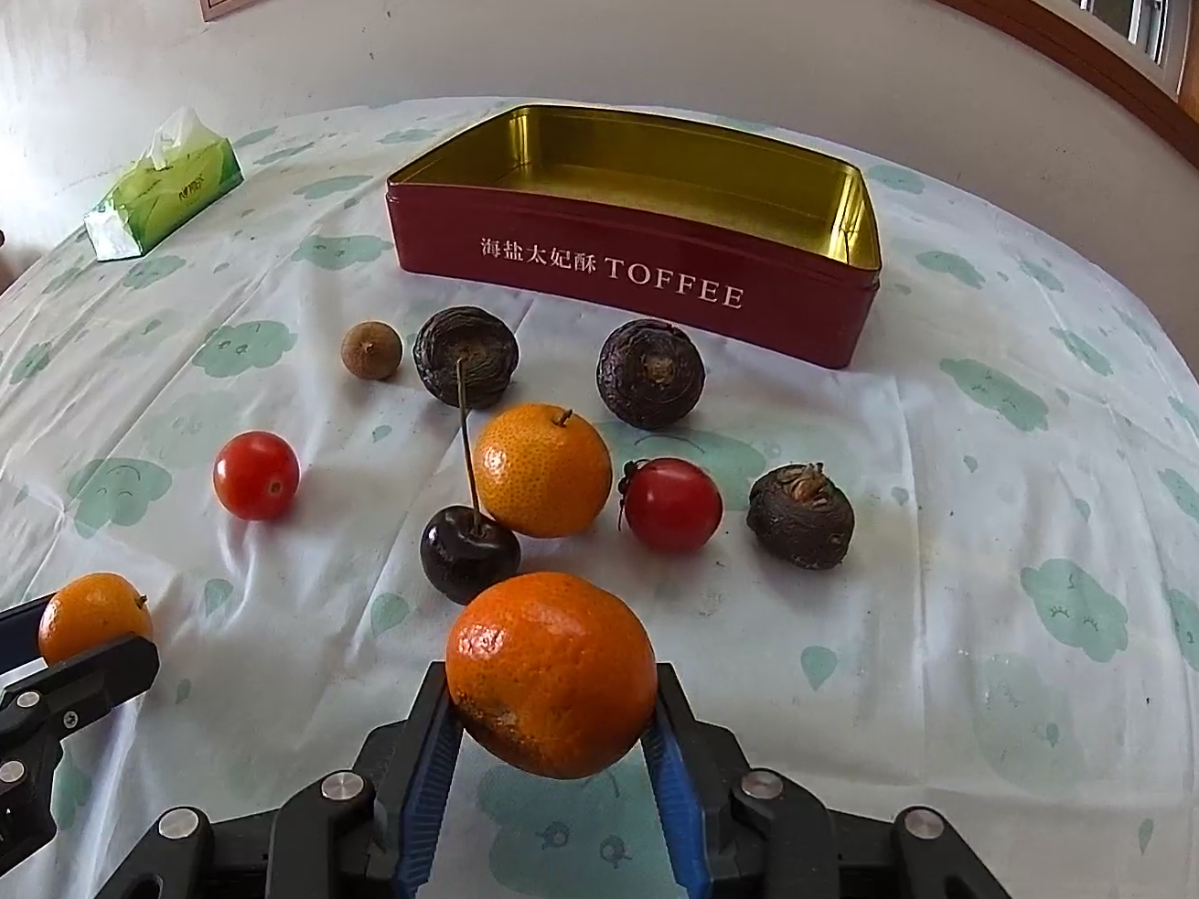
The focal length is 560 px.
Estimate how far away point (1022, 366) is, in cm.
22.8
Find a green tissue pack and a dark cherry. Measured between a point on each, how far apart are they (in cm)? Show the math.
Green tissue pack: at (163, 187), depth ≈ 32.1 cm
Dark cherry: at (467, 554), depth ≈ 14.7 cm
Offset in the image plane ≈ 42.6 cm
Depth offset = 32.1 - 14.7 = 17.4 cm
Distance = sqrt(offset in the image plane^2 + depth offset^2) = sqrt(42.6^2 + 17.4^2) = 46.0 cm
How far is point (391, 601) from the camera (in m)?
0.161
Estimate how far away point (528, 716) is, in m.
0.094
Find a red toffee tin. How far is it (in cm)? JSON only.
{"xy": [644, 279], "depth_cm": 21.9}
